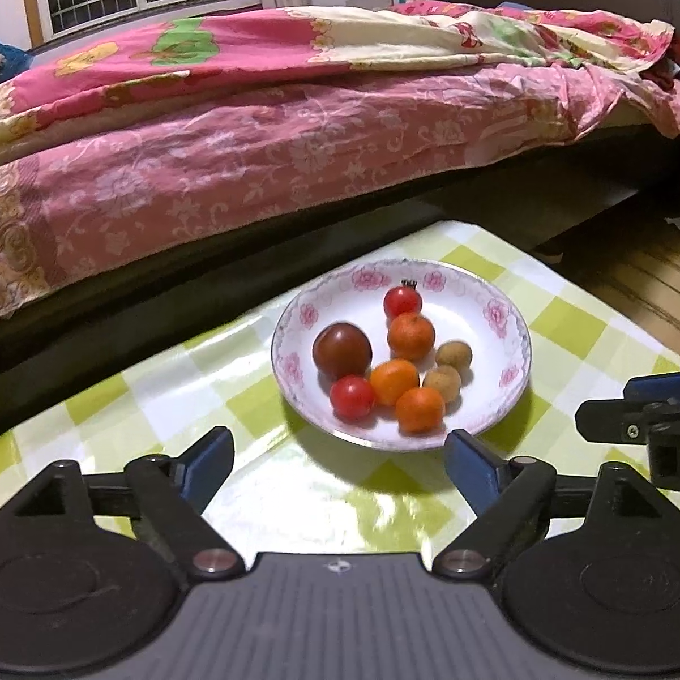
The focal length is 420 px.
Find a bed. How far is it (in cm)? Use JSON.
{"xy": [278, 131], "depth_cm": 32.7}
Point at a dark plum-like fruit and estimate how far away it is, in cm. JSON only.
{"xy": [342, 349], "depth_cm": 27.8}
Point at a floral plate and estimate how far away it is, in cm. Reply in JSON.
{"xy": [504, 306], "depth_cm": 30.5}
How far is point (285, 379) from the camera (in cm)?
27.5
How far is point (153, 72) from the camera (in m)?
0.318
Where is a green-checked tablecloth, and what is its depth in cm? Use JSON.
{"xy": [119, 402], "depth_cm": 29.6}
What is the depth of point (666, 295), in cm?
75.4
